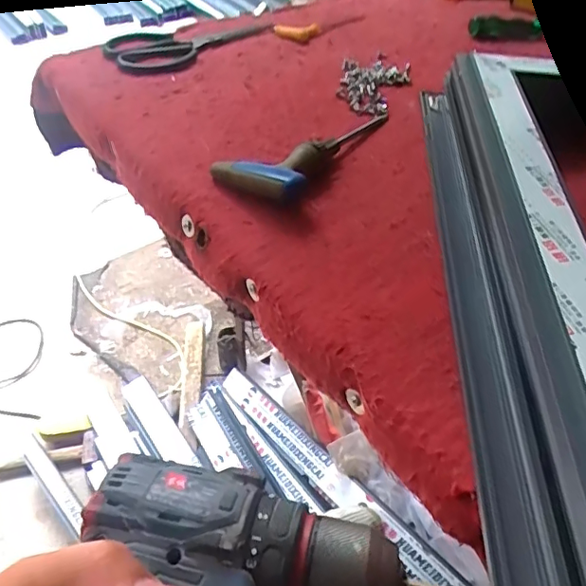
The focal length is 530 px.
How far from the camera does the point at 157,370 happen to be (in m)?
1.30

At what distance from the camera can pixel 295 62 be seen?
670 millimetres

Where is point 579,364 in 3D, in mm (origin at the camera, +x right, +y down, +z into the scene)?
(141, 35, 263)

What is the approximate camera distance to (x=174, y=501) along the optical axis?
23.4cm

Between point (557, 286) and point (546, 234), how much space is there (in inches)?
1.83

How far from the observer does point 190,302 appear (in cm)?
150.3

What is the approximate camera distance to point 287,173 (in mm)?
425

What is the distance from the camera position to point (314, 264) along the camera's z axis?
396 mm

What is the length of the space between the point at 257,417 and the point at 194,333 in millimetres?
320

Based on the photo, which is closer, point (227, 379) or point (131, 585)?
point (131, 585)

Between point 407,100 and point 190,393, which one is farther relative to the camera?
point 190,393

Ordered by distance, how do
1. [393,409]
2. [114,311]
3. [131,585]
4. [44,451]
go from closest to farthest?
[131,585]
[393,409]
[44,451]
[114,311]

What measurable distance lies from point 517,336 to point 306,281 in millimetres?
145

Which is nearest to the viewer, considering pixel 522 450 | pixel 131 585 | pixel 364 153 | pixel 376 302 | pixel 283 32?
pixel 131 585

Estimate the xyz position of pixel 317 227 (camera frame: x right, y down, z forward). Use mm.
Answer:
(19, -52, 423)

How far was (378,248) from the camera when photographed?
1.346 feet

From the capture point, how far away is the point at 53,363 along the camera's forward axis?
4.431ft

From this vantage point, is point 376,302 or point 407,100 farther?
point 407,100

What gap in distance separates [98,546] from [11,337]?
1356 mm

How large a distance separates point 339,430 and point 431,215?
2.371ft

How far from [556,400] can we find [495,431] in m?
0.04

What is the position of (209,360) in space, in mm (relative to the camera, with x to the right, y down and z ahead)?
(-213, 172, 1356)

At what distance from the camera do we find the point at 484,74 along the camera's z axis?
20.07 inches
